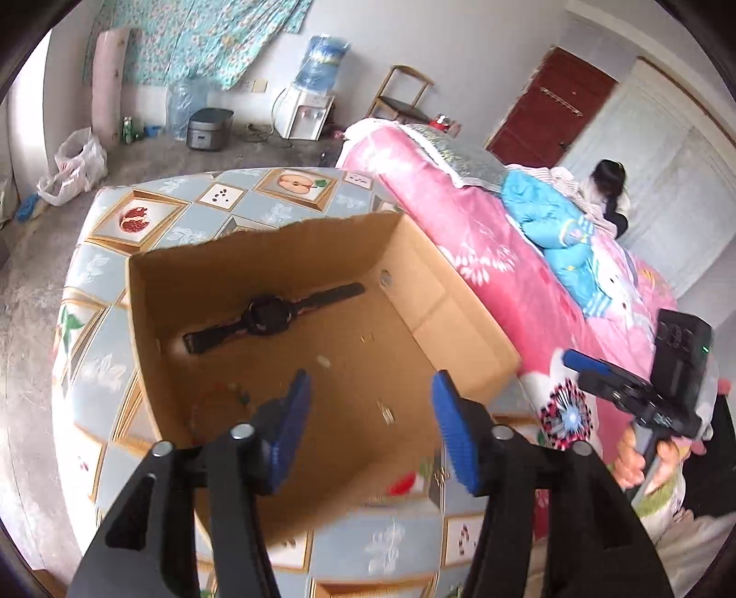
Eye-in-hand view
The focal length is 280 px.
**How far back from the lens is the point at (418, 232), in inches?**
12.4 in.

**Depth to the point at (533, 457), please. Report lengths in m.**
0.064 m.

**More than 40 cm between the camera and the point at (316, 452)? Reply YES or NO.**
NO.

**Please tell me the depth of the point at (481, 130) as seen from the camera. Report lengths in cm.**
234.2 cm.

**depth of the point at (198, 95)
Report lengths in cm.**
104.3 cm.

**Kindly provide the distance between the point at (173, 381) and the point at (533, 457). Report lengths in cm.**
28.0 cm.

